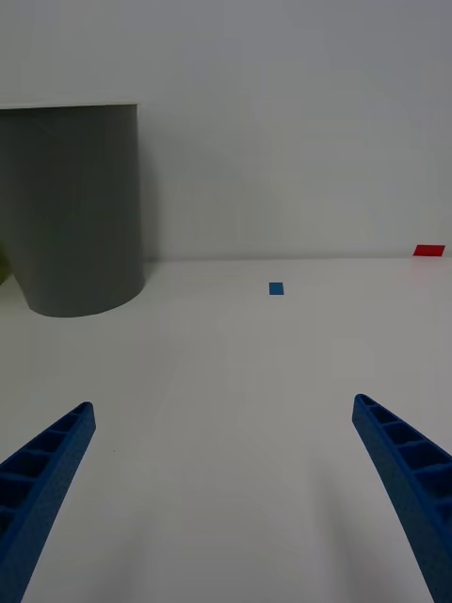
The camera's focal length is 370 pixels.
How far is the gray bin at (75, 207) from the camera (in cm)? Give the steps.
Physical span ≈ 25.2 cm
Opposite edges: (65, 106), (75, 317)
Span in the image = √((75 − 65)² + (317 − 106)²) = 211 px
Depth = focal length × physical span / span in the image = 370 × 25.2 / 211 = 44.2 cm
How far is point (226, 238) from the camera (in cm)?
61.1
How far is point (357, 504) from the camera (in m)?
0.231
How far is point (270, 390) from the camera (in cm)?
33.7
